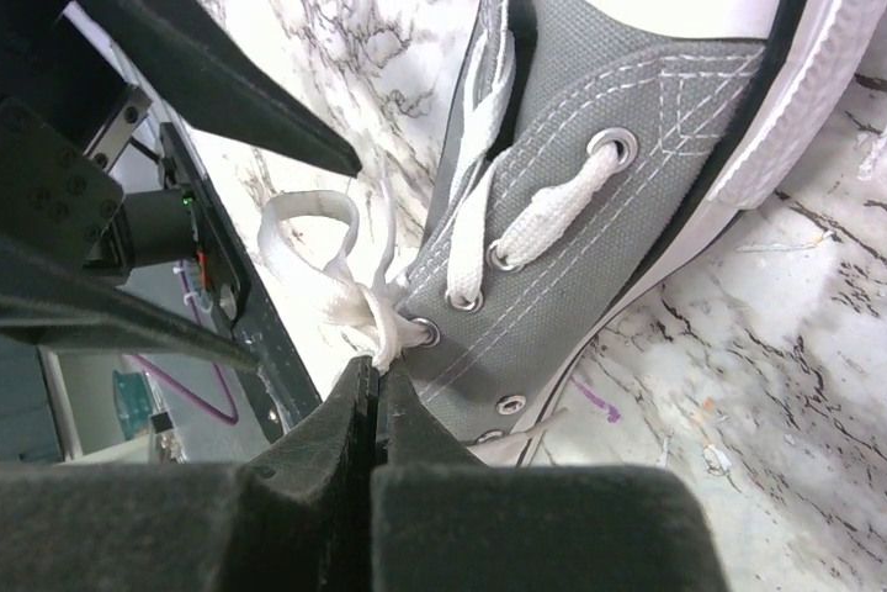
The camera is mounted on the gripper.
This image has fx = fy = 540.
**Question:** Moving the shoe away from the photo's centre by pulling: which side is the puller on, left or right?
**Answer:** right

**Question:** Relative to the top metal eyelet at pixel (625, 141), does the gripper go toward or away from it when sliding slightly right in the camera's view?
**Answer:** toward

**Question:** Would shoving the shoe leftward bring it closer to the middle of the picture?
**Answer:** yes

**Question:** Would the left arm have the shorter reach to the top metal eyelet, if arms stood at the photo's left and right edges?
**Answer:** no

